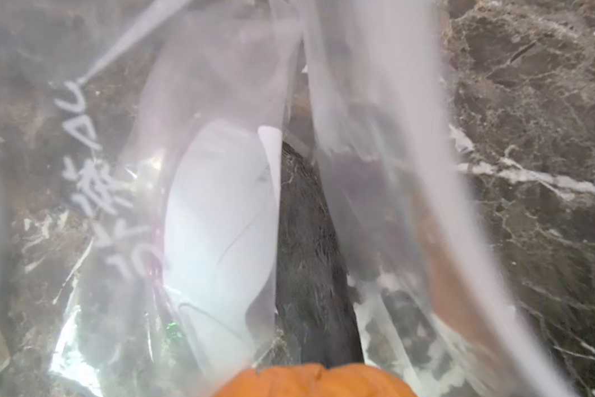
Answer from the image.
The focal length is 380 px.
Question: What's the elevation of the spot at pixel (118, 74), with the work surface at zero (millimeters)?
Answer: about 0 mm

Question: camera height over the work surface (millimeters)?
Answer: about 221 mm

